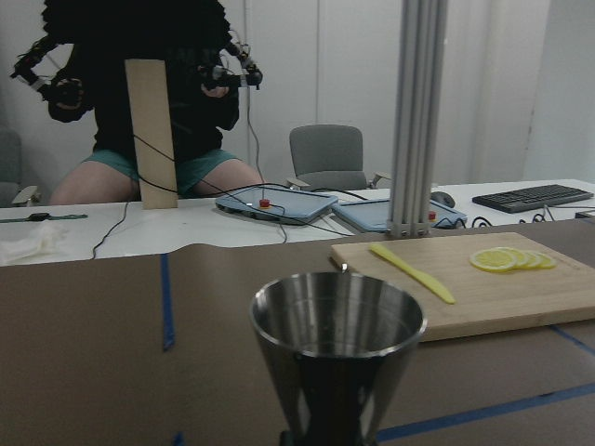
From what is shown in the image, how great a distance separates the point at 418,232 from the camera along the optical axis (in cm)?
72.2

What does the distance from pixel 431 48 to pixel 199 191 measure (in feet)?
3.39

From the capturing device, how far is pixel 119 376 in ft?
1.24

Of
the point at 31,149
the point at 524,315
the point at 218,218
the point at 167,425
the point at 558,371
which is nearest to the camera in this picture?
the point at 167,425

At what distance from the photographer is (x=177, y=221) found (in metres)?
1.11

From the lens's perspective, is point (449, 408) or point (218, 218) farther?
point (218, 218)

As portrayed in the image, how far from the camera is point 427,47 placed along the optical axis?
628 mm

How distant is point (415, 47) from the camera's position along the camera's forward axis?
624 millimetres

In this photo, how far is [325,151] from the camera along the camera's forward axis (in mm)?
2334

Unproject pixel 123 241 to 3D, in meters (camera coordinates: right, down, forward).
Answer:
(-0.395, 0.035, 0.978)

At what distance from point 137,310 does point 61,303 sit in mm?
92

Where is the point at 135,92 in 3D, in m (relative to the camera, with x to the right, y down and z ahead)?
(-0.418, -0.342, 1.111)

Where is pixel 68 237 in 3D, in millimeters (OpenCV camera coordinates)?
(-525, 27, 988)

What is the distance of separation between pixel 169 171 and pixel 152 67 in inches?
10.67

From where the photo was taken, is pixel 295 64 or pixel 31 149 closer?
pixel 31 149

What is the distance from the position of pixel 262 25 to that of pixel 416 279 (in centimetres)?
220.5

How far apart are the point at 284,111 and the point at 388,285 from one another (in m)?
2.53

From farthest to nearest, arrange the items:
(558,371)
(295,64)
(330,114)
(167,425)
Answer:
(330,114) → (295,64) → (558,371) → (167,425)

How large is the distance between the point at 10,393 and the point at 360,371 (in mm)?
372

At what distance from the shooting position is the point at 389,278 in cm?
53.6

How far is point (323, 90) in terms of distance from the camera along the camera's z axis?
2.60 m

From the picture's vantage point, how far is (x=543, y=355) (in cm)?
42.1

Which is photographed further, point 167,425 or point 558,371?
point 558,371
